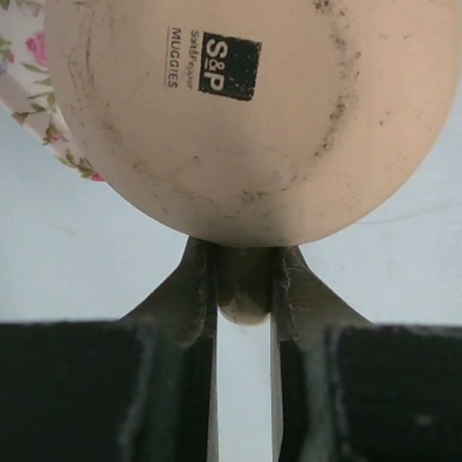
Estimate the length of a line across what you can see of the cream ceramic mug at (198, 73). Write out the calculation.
Physical span ≈ 8.3 cm
Edge pixels: (52, 73), (460, 73)
Apparent span = 460 - 52 = 408 px
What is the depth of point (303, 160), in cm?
9.0
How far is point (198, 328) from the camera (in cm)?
7.3
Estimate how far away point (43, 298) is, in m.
0.305
